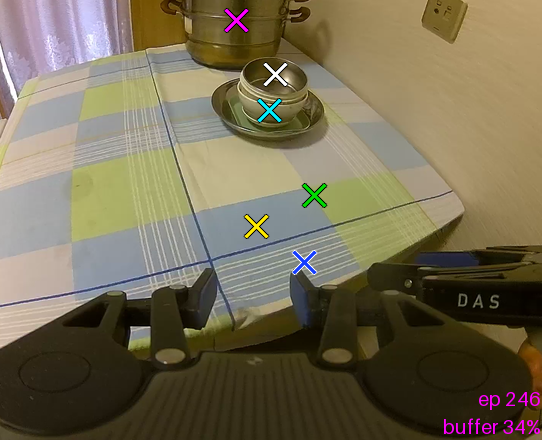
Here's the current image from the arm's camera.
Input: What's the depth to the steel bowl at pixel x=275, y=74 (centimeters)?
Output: 48.7
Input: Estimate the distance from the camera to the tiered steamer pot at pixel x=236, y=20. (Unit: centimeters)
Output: 53.0
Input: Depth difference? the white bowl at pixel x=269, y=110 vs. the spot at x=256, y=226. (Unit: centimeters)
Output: 7.1
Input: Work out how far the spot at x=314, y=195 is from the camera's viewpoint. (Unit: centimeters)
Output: 42.9
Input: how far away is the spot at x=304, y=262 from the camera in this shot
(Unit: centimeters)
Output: 35.9
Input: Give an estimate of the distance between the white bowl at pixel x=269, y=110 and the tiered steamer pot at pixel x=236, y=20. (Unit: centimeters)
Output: 28.6
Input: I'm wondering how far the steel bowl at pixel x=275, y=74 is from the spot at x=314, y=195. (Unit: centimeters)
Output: 24.8
